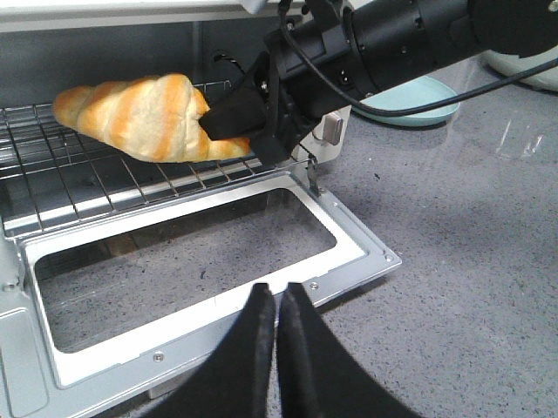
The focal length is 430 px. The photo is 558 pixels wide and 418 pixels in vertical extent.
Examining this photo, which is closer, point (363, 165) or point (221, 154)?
point (221, 154)

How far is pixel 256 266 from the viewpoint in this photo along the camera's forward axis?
0.376 metres

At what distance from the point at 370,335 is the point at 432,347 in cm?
4.7

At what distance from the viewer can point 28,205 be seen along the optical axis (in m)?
0.344

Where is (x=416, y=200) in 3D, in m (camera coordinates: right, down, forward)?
(0.153, 0.010, 0.482)

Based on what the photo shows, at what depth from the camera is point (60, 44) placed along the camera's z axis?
1.407ft

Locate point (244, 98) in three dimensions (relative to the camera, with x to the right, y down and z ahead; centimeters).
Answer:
(-2.4, -6.4, 29.6)

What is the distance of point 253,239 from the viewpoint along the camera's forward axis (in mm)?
404

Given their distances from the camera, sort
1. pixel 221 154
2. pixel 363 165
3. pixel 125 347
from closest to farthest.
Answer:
pixel 125 347
pixel 221 154
pixel 363 165

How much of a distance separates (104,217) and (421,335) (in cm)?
26.9

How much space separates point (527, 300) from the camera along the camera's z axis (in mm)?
379

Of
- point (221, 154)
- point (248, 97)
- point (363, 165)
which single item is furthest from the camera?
point (363, 165)

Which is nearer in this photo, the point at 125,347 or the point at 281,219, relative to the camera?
the point at 125,347

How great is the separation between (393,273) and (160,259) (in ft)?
0.678

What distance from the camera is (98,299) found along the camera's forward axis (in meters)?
0.334

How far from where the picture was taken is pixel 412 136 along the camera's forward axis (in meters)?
0.603

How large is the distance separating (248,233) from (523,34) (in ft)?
0.890

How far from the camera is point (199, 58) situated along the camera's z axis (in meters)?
0.510

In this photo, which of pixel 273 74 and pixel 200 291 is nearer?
pixel 273 74

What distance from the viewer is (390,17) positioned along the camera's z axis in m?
0.247

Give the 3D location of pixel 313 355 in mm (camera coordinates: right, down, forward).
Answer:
(6, 29, 77)

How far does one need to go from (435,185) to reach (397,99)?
22.8 cm
